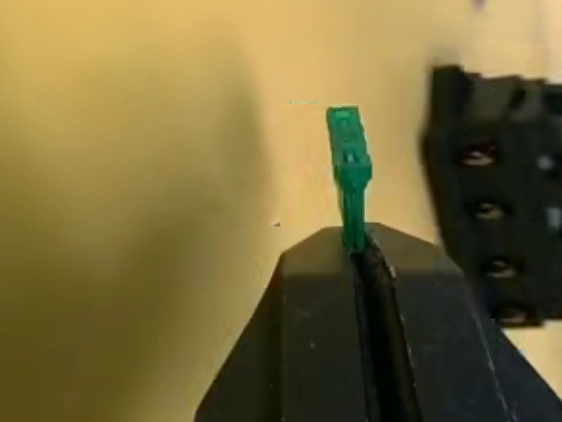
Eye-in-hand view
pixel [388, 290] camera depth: 7.8 cm
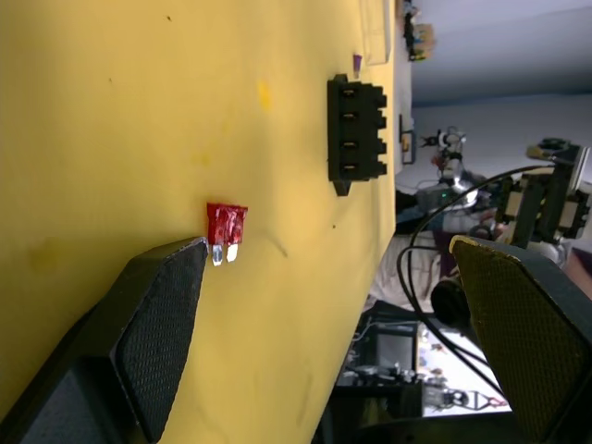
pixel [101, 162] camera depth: 7.6 cm
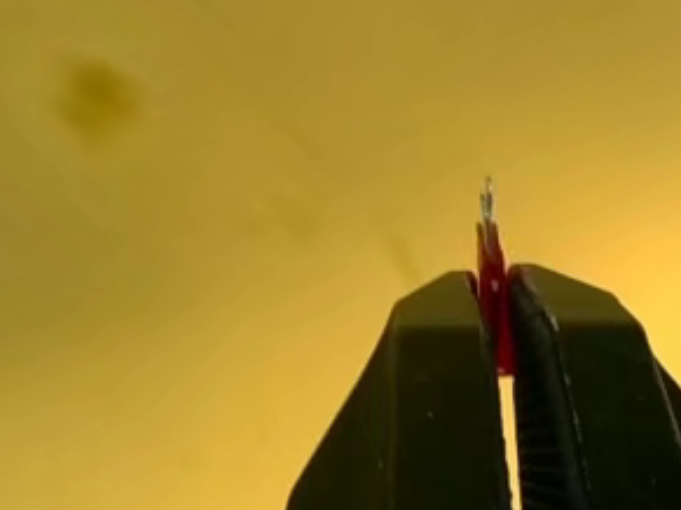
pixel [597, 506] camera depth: 6.2 cm
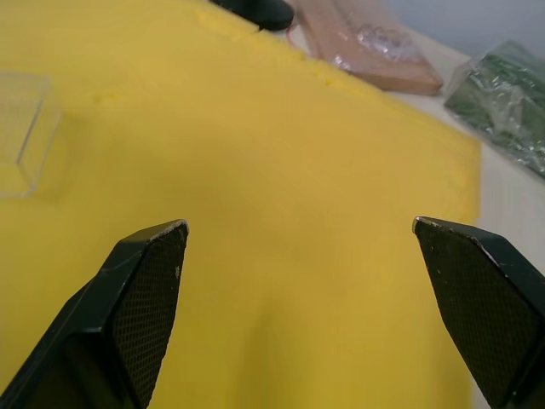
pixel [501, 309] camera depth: 6.4 cm
